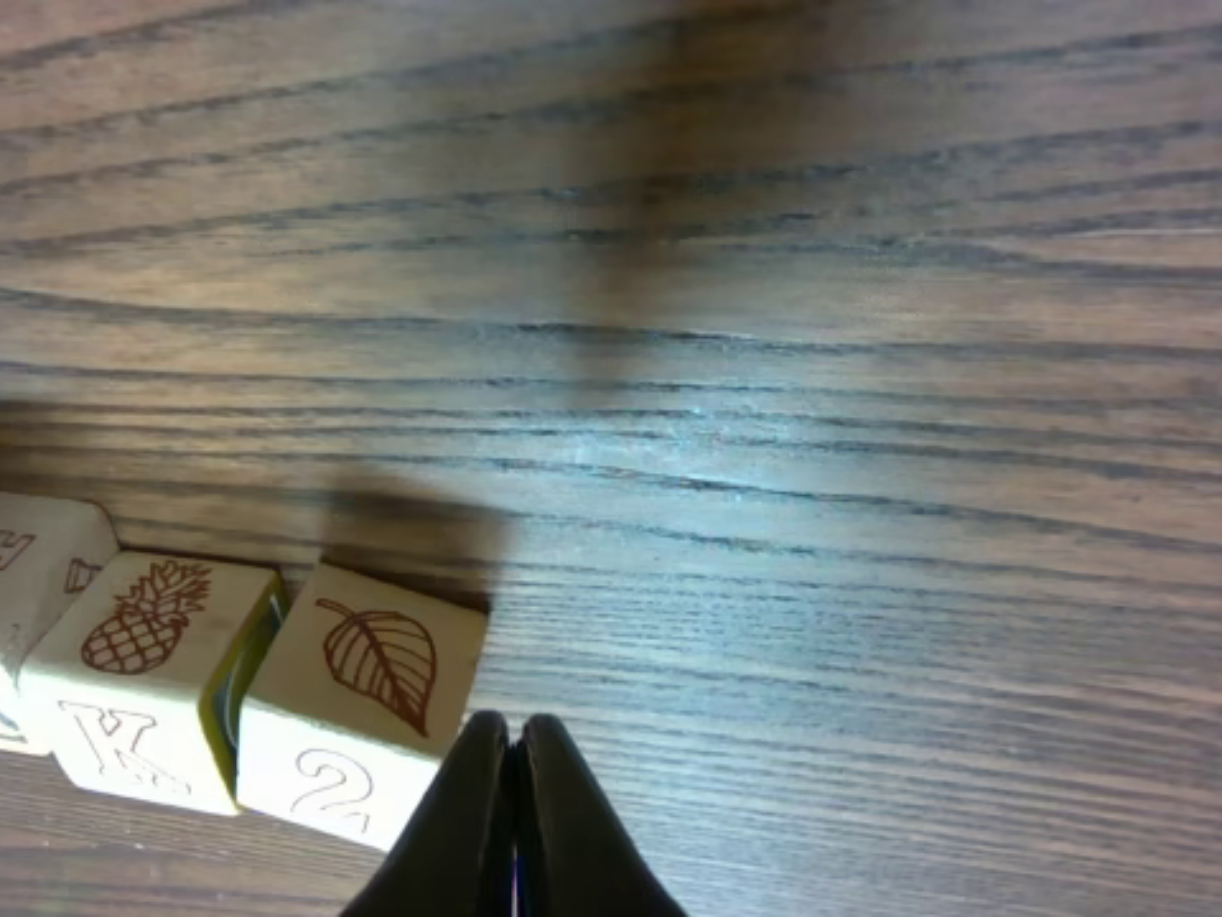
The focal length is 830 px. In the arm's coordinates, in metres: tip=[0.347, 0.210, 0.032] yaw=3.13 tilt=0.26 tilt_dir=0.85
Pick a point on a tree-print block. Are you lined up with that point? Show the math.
Tree-print block: pixel (360, 689)
Where the gripper would land: (553, 541)
Gap right in the image: about -0.025 m
Gap up in the image: about -0.013 m
Image right, in the arm's axes = (cos(yaw), sin(yaw)) = (cos(3.13), sin(3.13)) = (-1.000, 0.012)
Image up, in the arm's axes = (-sin(yaw), cos(yaw)) = (-0.012, -1.000)
Move = gap right * image right + gap up * image up = -0.025 * (-1.000, 0.012) + (-0.013) * (-0.012, -1.000) = (0.025, 0.013) m
Goal = tip + move = (0.347, 0.210) + (0.025, 0.013) = (0.372, 0.223) m
Distance to move = sqrt(0.025^2 + 0.013^2) = 0.028 m
Lined up (within 0.02 m)? 0.028 >= 0.02, so no
